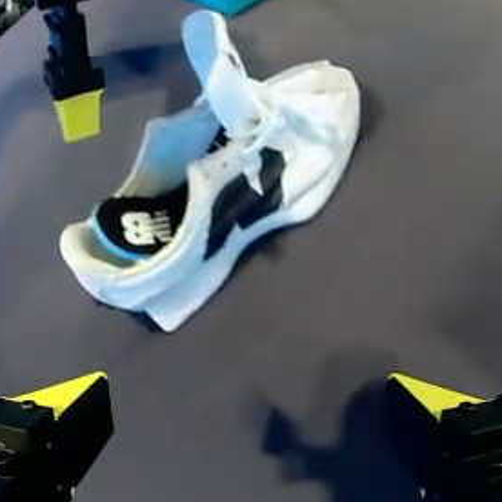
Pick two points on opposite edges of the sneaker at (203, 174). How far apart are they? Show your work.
Actual size ≈ 13.9 cm
Opposite edges: (143, 140), (291, 225)
Apparent size = √((291 - 143)² + (225 - 140)²) = 171 px
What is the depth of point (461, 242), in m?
0.287
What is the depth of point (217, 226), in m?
0.273
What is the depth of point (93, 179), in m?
0.413
